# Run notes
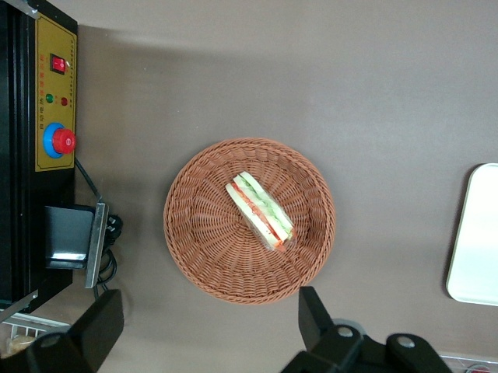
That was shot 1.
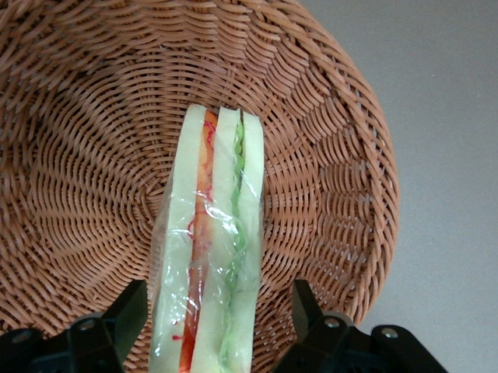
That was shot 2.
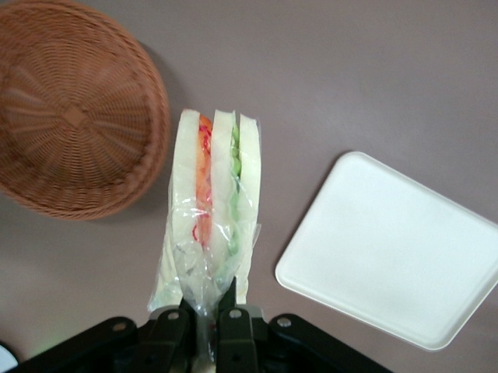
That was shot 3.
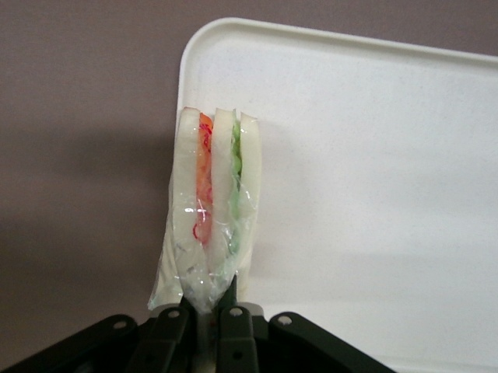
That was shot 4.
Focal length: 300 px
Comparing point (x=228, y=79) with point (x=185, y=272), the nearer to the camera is point (x=185, y=272).
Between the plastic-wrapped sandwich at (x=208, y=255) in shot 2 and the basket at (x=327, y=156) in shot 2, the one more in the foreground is the plastic-wrapped sandwich.
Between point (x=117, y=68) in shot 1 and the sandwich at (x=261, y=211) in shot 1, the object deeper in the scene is point (x=117, y=68) in shot 1.
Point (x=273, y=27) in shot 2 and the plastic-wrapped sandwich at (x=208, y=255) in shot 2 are 0.13 meters apart.
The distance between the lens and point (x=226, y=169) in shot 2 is 0.16 meters.
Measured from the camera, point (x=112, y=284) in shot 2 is 0.24 meters away.
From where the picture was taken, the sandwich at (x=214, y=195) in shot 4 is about 0.15 meters away.
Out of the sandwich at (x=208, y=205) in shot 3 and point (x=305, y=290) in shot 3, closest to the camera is the sandwich at (x=208, y=205) in shot 3.
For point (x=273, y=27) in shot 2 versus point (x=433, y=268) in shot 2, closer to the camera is point (x=273, y=27) in shot 2.
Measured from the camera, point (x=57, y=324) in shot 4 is 0.26 meters away.
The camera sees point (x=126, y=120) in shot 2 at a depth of 0.21 meters.
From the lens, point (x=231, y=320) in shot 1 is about 0.60 meters away.
